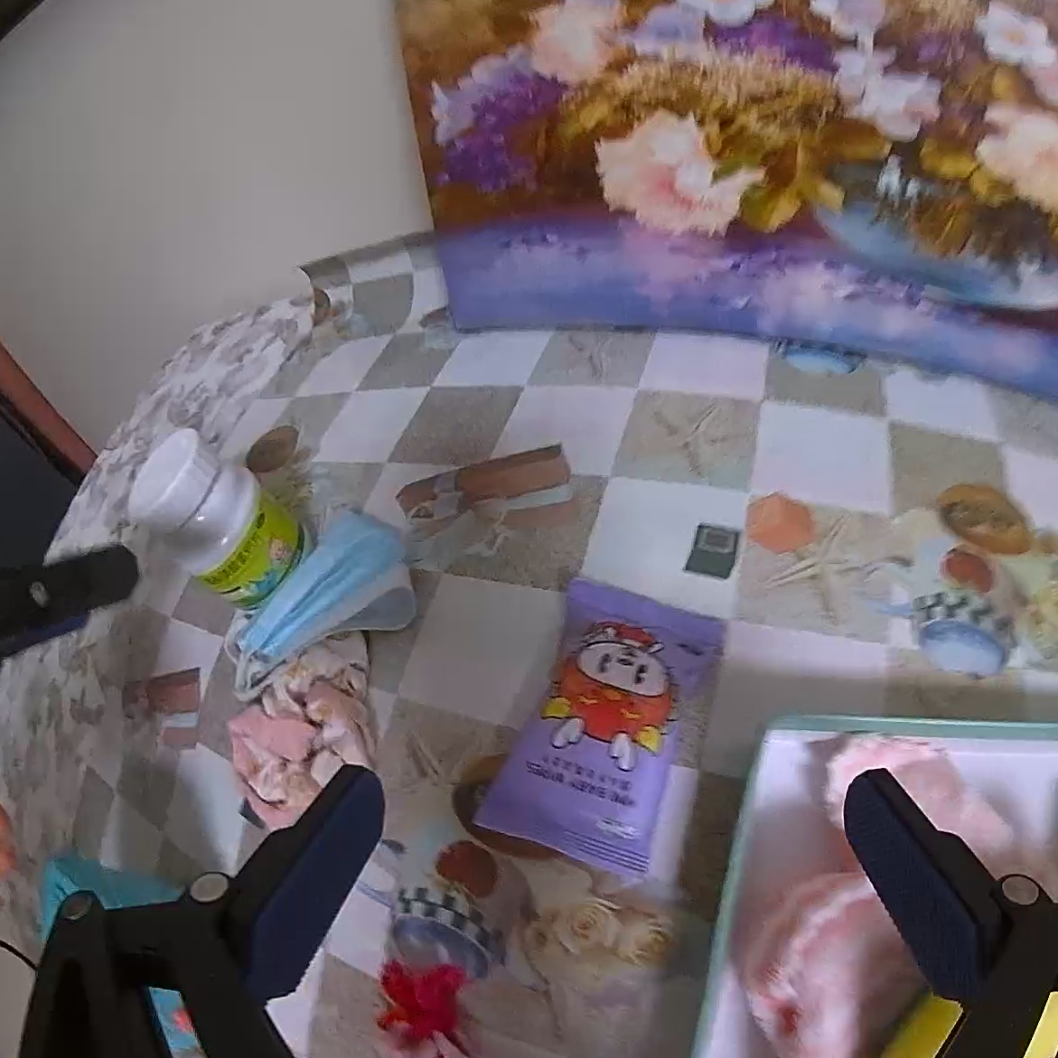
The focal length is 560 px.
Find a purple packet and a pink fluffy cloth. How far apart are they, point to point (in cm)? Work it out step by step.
Purple packet: at (581, 780), depth ≈ 18.7 cm
Pink fluffy cloth: at (310, 726), depth ≈ 20.8 cm
Gap in the image plane ≈ 11.8 cm
Depth gap = 20.8 − 18.7 = 2.1 cm
Total distance = √(gap in the image plane² + depth gap²) = √(11.8² + 2.1²) = 12.0 cm
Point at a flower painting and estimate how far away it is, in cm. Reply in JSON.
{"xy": [1007, 220], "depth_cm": 17.7}
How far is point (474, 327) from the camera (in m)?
0.332
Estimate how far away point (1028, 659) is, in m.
0.186
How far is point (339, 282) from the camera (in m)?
0.374
